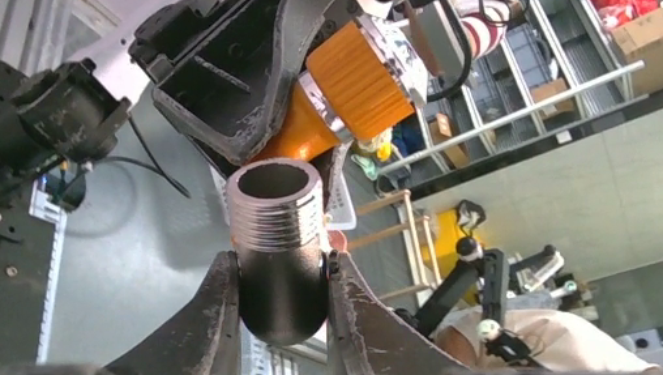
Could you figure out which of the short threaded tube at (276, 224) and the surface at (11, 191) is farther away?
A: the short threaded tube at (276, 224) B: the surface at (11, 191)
B: the surface at (11, 191)
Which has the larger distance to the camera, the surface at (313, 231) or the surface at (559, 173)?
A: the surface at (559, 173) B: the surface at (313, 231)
A: the surface at (559, 173)
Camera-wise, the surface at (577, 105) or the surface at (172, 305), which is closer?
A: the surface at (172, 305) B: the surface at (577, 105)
A: the surface at (172, 305)
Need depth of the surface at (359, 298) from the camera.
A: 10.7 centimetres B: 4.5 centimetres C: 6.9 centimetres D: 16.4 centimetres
A: 10.7 centimetres
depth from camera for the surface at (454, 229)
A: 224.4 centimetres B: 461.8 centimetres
B: 461.8 centimetres
